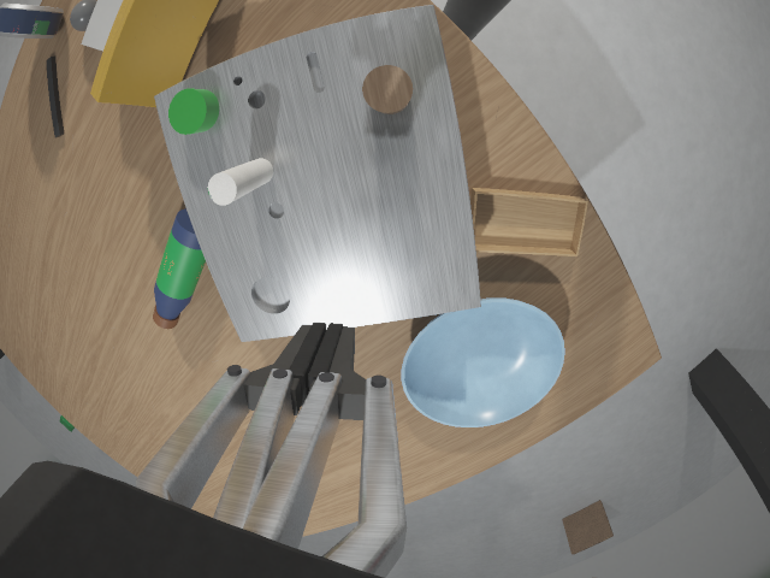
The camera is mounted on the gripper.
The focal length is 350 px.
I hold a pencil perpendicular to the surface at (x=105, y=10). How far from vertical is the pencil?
0°

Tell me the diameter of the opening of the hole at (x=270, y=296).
30 millimetres

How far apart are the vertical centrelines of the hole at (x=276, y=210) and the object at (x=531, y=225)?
192 millimetres

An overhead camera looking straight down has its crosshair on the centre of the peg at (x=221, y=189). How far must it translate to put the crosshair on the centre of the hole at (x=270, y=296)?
89 millimetres

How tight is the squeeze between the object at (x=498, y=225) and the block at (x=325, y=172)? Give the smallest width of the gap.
4 millimetres

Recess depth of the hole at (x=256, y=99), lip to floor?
10 millimetres

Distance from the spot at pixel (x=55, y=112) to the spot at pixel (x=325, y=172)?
356 millimetres

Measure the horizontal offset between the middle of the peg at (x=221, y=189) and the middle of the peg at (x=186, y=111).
60 millimetres

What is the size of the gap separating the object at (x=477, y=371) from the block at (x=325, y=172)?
18 millimetres

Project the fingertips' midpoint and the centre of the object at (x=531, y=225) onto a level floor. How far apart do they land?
140 millimetres

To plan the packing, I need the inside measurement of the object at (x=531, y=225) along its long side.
100 millimetres

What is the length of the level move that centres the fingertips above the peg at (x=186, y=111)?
140 millimetres

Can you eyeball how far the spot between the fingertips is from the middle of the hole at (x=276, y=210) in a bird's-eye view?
58 millimetres

